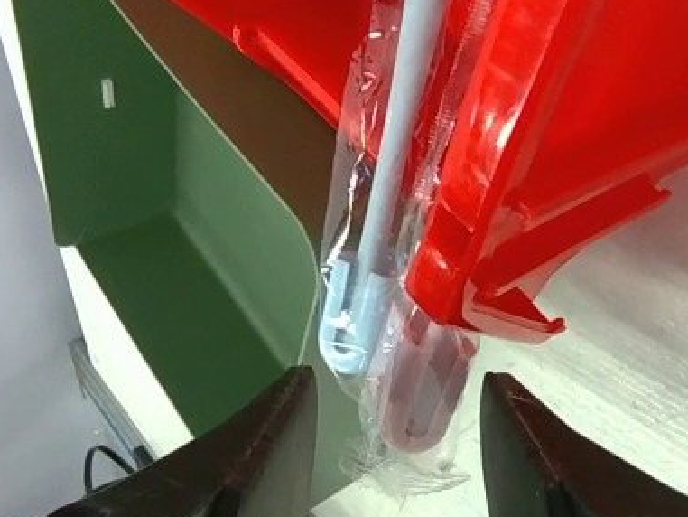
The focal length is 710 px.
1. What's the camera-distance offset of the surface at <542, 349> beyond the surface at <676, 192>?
5.2 cm
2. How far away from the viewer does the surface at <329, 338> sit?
17.0 cm
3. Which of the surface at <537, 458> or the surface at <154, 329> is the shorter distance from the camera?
The surface at <537, 458>
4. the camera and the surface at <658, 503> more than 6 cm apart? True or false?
True
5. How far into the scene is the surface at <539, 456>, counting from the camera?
9.1 cm
